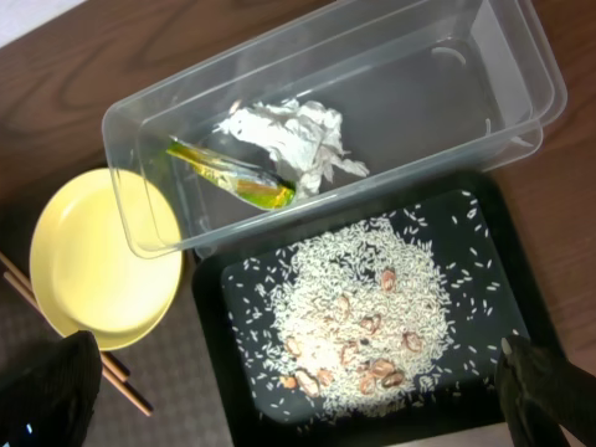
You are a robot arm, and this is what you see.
Query: Of the two, the spot at pixel (207, 235) and the spot at pixel (425, 130), which one is farther back?
Result: spot at pixel (425, 130)
Query: If I'm looking through this camera, how far away is the spot at pixel (392, 242)? Answer in mm. Just the number.
Result: 357
Query: the spot at pixel (176, 114) further than 200 millimeters from cam
Write 1 for yes and 0 for no.
Result: 1
